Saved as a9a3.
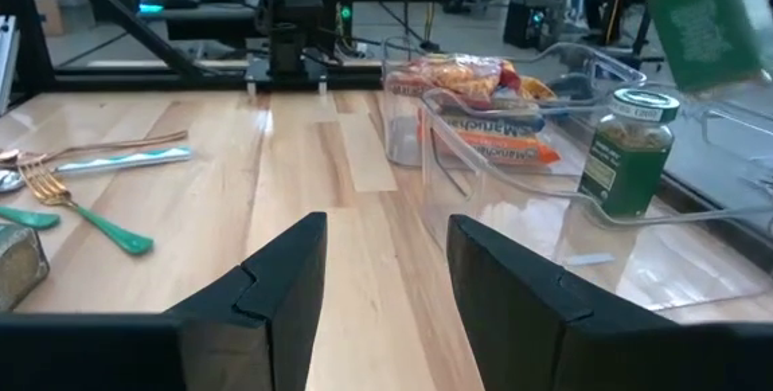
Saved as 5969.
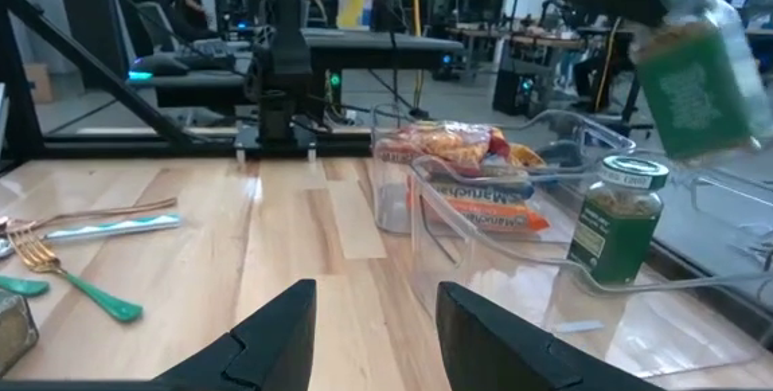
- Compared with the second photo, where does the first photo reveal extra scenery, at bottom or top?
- Bottom.
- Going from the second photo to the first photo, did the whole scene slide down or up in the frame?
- Up.
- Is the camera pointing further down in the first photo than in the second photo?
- Yes.
